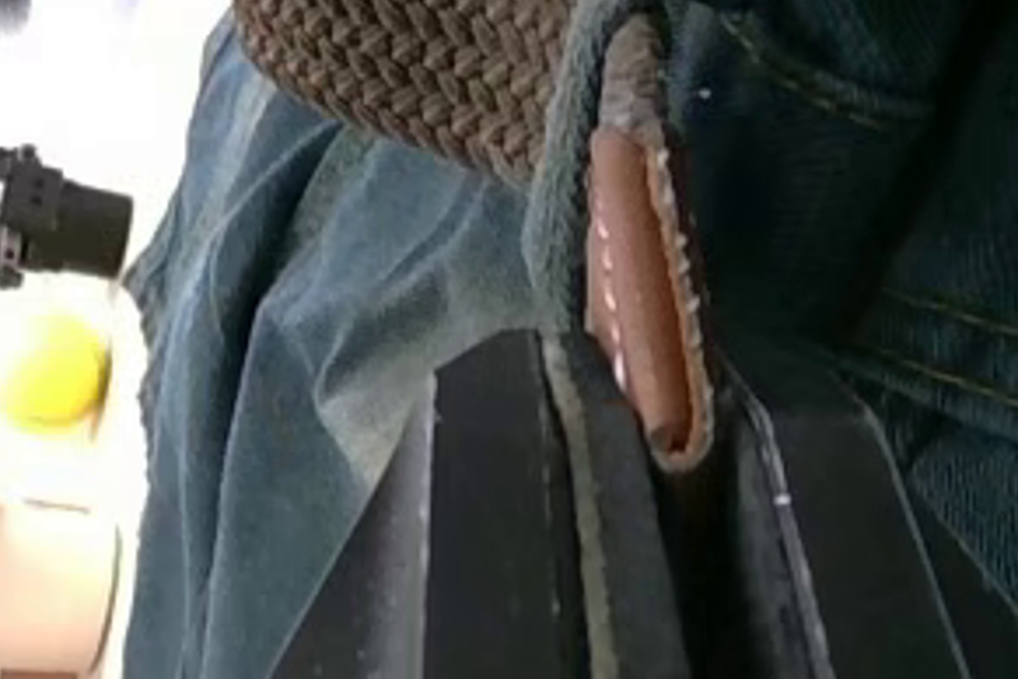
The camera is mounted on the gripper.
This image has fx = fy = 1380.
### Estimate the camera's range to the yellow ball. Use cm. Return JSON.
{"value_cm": 71.4}

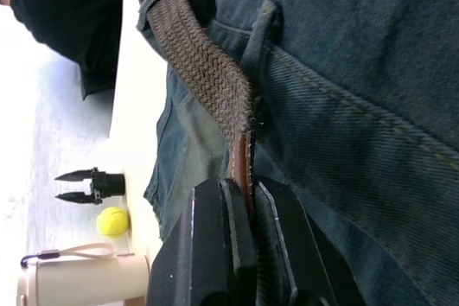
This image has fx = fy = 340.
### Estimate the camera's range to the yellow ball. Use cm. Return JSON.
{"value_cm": 69.3}

